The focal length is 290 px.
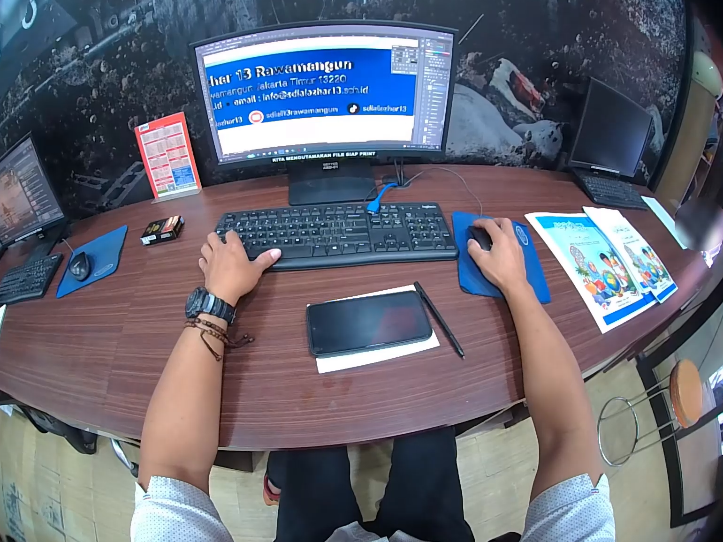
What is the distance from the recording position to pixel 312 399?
0.322 metres

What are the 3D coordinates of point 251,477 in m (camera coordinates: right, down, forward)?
(-0.384, 0.750, 0.790)

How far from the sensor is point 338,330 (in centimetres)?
37.0

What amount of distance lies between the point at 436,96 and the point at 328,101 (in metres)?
0.218

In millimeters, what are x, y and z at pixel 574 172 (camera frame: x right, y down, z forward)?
(711, -321, 723)

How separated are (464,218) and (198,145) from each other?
25.40 inches

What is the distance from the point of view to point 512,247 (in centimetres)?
41.5

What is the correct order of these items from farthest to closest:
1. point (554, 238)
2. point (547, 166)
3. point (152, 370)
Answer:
1. point (547, 166)
2. point (554, 238)
3. point (152, 370)

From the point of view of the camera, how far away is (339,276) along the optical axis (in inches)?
17.53

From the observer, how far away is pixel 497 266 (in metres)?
0.408

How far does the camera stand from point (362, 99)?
0.486 meters

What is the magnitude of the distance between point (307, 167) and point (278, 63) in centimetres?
29.8

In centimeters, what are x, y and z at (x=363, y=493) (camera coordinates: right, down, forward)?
(2.1, 77.8, 78.9)

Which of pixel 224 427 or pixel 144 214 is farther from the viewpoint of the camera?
pixel 144 214

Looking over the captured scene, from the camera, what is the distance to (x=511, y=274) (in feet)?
1.297

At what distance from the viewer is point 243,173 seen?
672 millimetres

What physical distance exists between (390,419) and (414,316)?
0.473 ft

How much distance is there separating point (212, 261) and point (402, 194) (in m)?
0.406

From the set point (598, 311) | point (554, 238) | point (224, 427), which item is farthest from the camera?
point (554, 238)

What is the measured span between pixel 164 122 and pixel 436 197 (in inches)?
26.27

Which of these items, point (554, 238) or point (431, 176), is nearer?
point (554, 238)

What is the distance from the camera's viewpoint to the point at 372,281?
43.8 cm

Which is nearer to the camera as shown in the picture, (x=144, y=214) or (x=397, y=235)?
(x=397, y=235)
